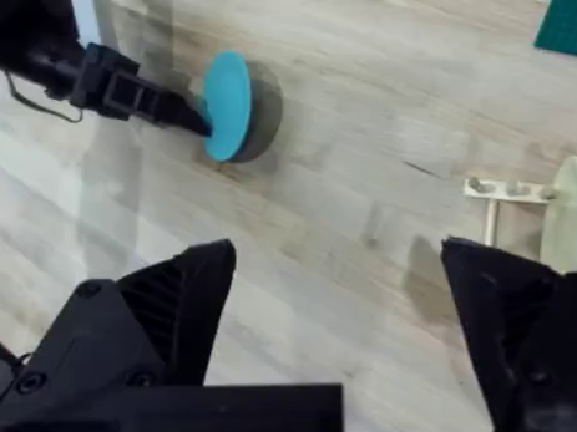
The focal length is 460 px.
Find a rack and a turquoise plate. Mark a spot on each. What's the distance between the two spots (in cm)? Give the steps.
Rack: at (505, 191), depth ≈ 38.2 cm
Turquoise plate: at (227, 106), depth ≈ 48.2 cm
Difference in the image plane ≈ 27.4 cm
Depth difference = 48.2 - 38.2 = 10.0 cm
Total distance = √(difference in the image plane² + depth difference²) = √(27.4² + 10.0²) = 29.2 cm
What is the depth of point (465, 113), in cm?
41.3
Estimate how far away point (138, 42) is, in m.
0.570
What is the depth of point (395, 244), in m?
0.432
